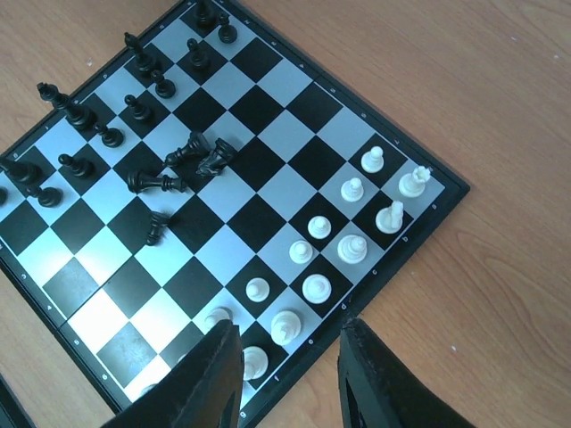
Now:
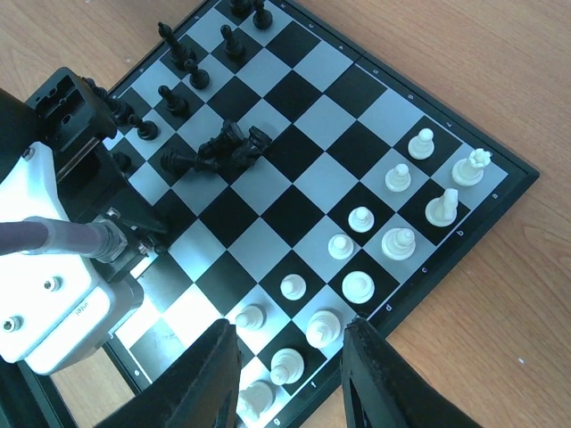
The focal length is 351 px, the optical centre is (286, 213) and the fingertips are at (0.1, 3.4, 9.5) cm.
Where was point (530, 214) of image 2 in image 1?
[463, 222]
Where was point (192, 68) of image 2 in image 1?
[158, 79]
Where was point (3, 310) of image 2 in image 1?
out of view
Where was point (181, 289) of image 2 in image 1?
[149, 294]
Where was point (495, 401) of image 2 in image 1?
[432, 384]
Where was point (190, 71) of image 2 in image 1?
[156, 81]
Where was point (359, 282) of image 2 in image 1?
[317, 284]
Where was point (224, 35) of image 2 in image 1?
[190, 48]
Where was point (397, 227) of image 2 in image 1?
[351, 234]
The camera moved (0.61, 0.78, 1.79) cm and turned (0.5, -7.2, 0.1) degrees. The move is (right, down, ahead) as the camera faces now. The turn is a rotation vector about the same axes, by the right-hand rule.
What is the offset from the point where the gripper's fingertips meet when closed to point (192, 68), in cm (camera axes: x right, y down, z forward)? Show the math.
Same point in image 1: (158, 79)
Lens distortion: small
With the camera's turn undone = (158, 79) rotated by (-0.5, 7.2, -0.1) degrees = (206, 87)
Parallax in y = 87 - 68 = 19 px
Pixels from centre = 87 - 213 = -126 px
Depth = (focal length × move down - pixels from centre × move ahead) / parallax = (351 × 0.78 - (-126) × 1.79) / 19 = (273.78 - (-225.54)) / 19 = 499.32 / 19 = 26.3 cm
Right of the camera = (x - centre x) × depth / focal length = (192 - 286) × 26.3 / 351 = -7.0 cm
Down from the camera = (y - centre y) × depth / focal length = (68 - 213) × 26.3 / 351 = -10.9 cm
From the fingertips = (right, down, depth) - fingertips = (-7.0, -10.9, 26.3) - (0.1, 3.4, 9.5) = (-7.1, -14.3, 16.8) cm
Between the fingers? no
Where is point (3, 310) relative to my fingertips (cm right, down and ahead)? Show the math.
Same point in image 1: out of view, so can't triangulate
Estimated depth ≈ 12.4 cm
Right of the camera = (x - centre x) × depth / focal length = (3 - 286) × 12.4 / 351 = -10.0 cm
Down from the camera = (y - centre y) × depth / focal length = (310 - 213) × 12.4 / 351 = 3.4 cm
From the fingertips = (right, down, depth) - fingertips = (-10.0, 3.4, 12.4) - (0.1, 3.4, 9.5) = (-10.1, 0.0, 2.9) cm
Between the fingers? no
